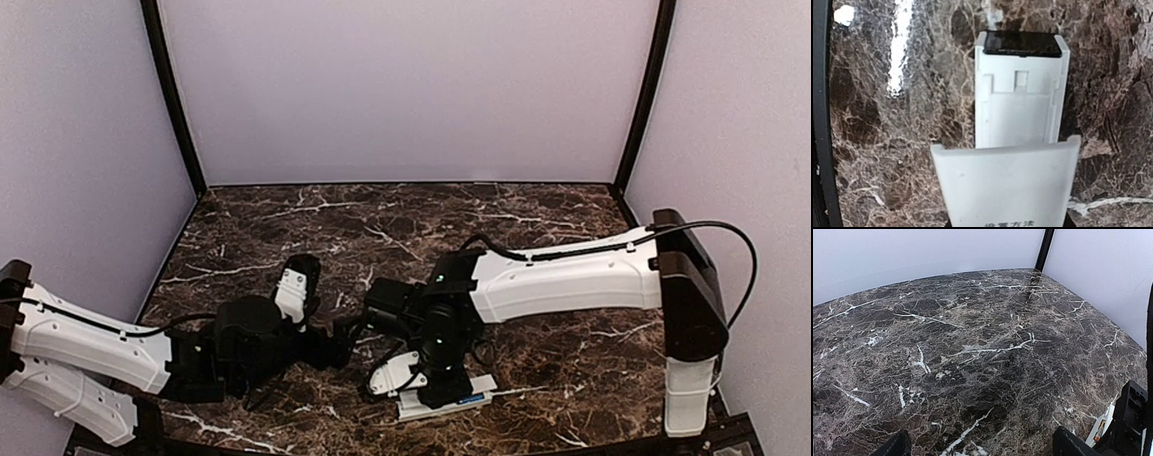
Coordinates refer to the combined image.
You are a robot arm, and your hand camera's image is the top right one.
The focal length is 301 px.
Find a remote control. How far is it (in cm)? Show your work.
Position in the image: (1020, 97)
Endpoints: (975, 89), (1064, 89)
Span in the image = 1064 - 975 = 89 px
Actual span ~ 2.9 cm
Depth = focal length * actual span / span in the image = 301 * 2.9 / 89 = 9.8 cm
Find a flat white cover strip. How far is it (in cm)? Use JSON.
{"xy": [1003, 194], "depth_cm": 6.2}
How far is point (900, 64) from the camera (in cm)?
11.6
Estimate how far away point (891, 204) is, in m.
0.146
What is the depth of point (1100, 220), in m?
0.152
